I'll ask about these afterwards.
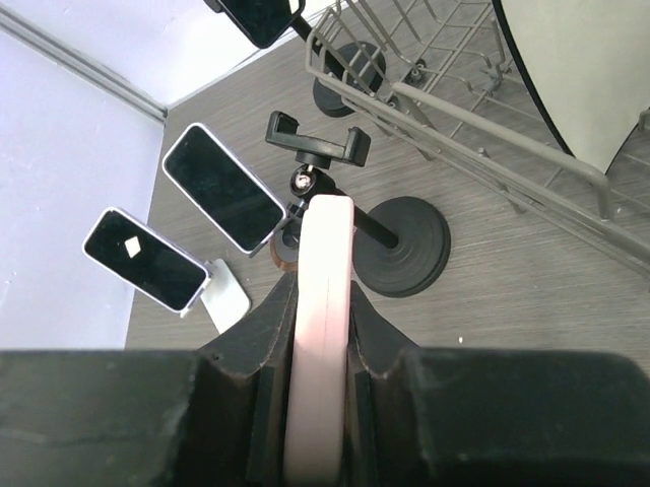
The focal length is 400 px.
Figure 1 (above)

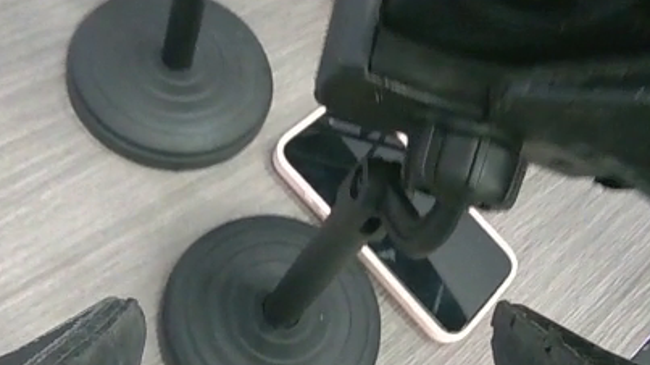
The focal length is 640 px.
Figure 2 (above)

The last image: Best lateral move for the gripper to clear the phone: left.
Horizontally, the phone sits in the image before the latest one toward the left.
